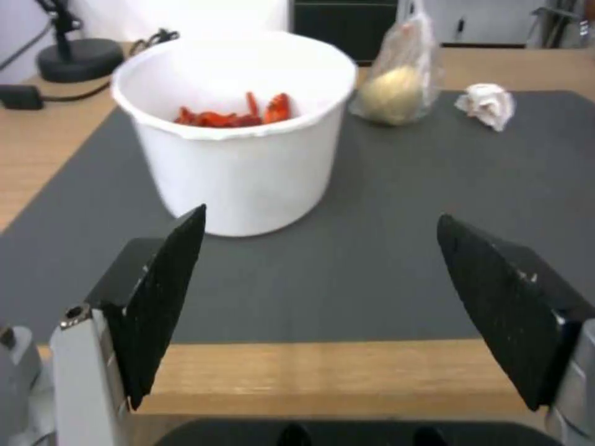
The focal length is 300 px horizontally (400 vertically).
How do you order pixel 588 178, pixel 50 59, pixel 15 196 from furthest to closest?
1. pixel 50 59
2. pixel 588 178
3. pixel 15 196

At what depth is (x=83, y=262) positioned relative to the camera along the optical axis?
246 millimetres

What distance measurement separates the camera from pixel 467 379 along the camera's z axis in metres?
0.20

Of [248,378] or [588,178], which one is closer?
[248,378]

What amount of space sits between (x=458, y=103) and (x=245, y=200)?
412mm

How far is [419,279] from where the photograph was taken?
251 mm

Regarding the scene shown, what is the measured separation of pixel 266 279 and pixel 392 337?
0.332ft

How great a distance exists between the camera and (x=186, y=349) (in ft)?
0.67

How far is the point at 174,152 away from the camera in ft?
0.69

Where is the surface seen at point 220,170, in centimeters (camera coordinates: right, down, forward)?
(-5.3, -2.9, 21.5)

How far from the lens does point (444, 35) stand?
2.75 metres

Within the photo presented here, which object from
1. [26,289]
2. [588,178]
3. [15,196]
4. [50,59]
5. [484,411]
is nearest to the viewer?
[484,411]

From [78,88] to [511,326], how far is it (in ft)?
1.98

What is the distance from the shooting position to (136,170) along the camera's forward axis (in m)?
0.33

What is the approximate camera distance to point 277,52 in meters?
0.36

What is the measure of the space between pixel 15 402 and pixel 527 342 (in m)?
0.13

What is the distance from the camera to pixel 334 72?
0.32m

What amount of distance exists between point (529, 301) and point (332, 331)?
5.85 inches

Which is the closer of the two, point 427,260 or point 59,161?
point 427,260

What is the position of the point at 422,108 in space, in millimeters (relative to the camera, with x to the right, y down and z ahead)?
(171, -118, 406)

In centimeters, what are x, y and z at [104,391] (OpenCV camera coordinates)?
(-3.9, 2.6, 6.2)

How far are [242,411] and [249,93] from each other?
0.910 ft

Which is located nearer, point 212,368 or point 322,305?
point 212,368
